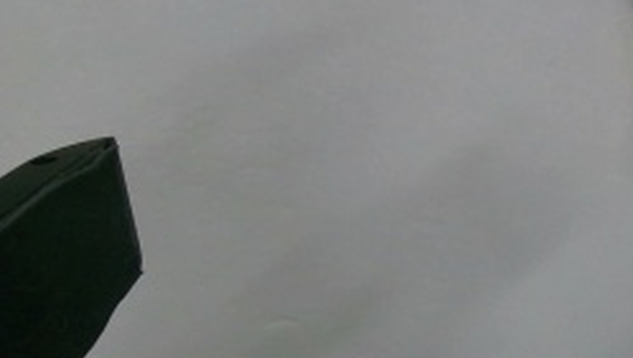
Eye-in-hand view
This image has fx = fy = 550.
Report the depth value at the surface at 108,39. (in centimetres) Round it. Digits only. 20
I'd like to know the distance between the surface at 507,54 and the surface at 476,199. (in centimetres) Round it. Digits only. 6
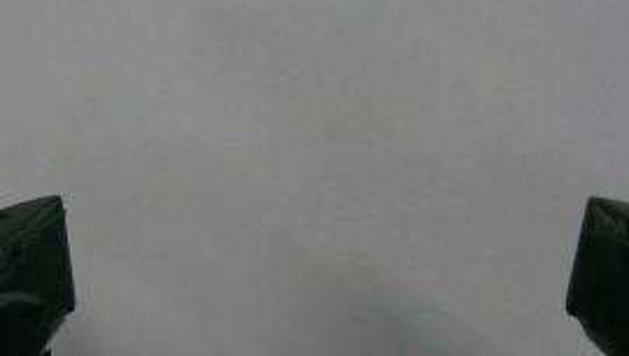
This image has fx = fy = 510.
Report the depth value at the surface at 175,336. (in centimetres) Round it. Digits only. 13
I'd like to know the distance between the surface at 175,336 and the surface at 390,208. (in centimetres) Round it. Digits only. 7
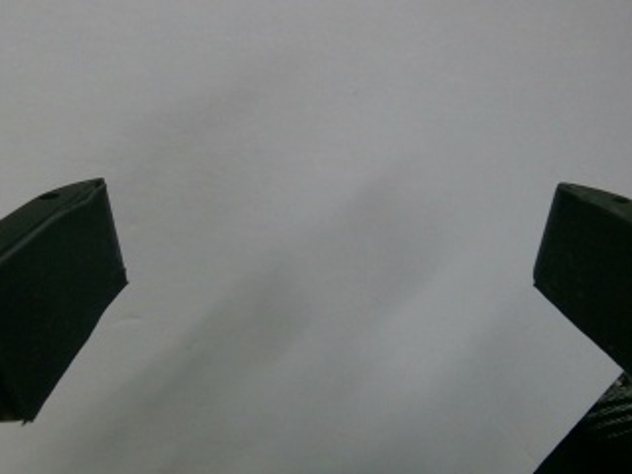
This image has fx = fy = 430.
Report the depth value at the surface at 447,340. (in centimetres) Round it. Digits only. 15
I'd like to know the distance between the surface at 447,340 and the surface at 469,76. (in centimetres) Round it. Digits only. 12
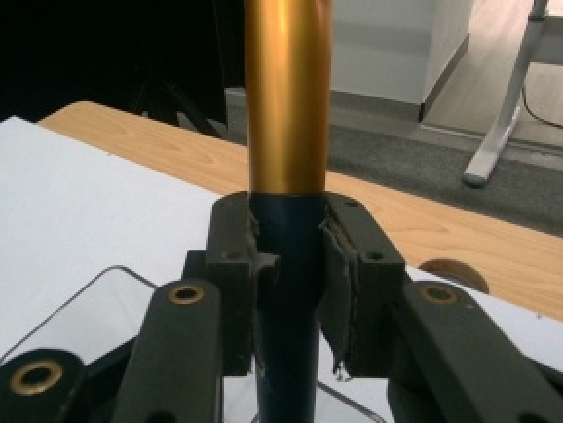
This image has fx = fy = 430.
Report the depth value at the surface at 271,238. (in centimetres) Round it. Digits only. 9
I'd like to know the distance between the surface at 470,396 and the surface at 546,293. (in centimetres) Round it. Digits only. 30
